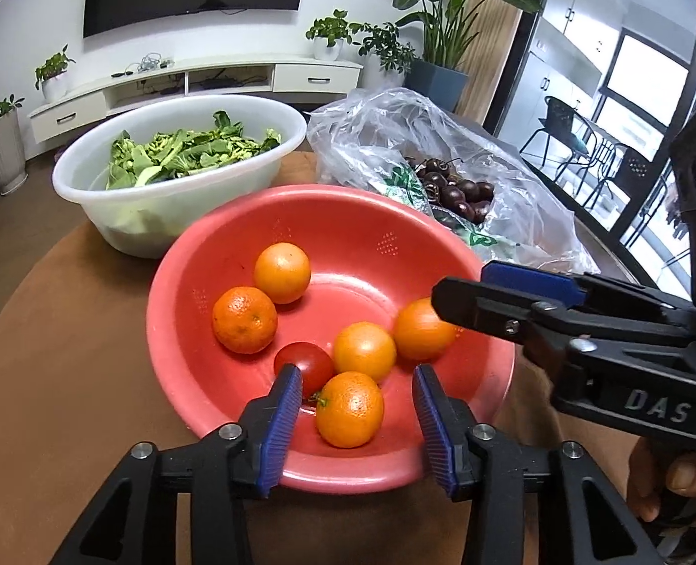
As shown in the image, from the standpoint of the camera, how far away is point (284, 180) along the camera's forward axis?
326 millimetres

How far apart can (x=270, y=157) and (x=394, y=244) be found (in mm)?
108

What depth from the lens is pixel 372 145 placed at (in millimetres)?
258

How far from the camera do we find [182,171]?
0.211m

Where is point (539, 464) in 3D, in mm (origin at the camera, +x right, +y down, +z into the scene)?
(49, 46, 57)

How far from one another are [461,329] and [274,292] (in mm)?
119

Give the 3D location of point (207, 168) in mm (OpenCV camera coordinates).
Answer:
(-110, -90, 213)

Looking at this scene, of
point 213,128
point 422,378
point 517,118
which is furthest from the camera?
point 517,118

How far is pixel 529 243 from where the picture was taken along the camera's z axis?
0.906ft

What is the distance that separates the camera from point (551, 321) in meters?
0.082

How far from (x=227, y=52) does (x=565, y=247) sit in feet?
6.797

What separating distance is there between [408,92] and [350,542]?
350 millimetres

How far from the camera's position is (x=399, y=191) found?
0.235 metres

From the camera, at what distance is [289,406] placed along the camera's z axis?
98mm

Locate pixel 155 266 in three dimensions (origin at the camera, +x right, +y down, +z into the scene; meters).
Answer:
(-0.155, -0.014, 0.214)

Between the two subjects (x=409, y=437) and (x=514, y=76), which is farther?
(x=514, y=76)

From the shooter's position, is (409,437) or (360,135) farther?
(360,135)

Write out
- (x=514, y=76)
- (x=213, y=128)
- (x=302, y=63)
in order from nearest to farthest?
(x=213, y=128), (x=302, y=63), (x=514, y=76)

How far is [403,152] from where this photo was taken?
0.940 ft

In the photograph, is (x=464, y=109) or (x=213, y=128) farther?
(x=464, y=109)

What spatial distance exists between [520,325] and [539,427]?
14.3cm

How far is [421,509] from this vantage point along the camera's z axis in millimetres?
131

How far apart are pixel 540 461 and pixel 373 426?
84 mm
